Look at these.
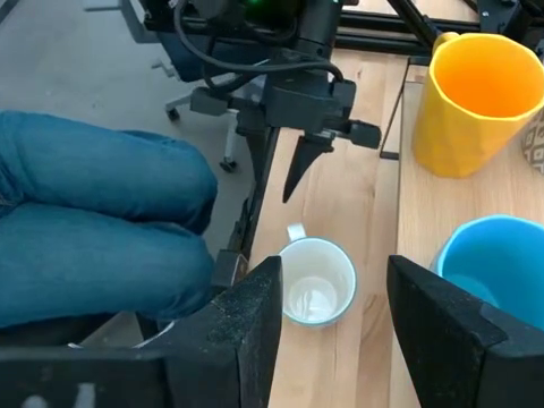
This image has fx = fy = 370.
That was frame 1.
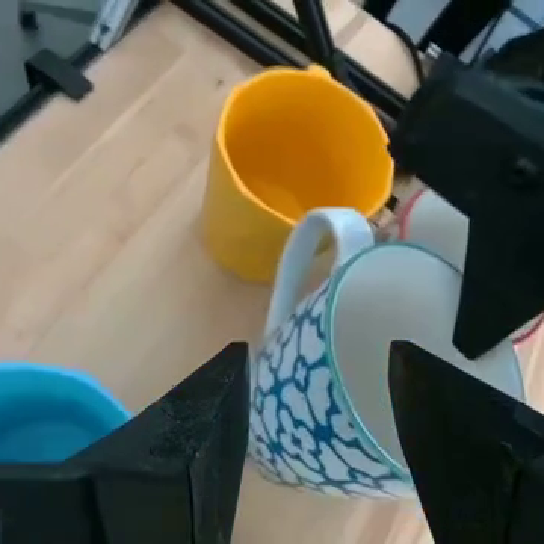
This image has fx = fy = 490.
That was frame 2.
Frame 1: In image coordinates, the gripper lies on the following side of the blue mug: left.
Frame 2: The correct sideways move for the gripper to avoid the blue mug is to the right.
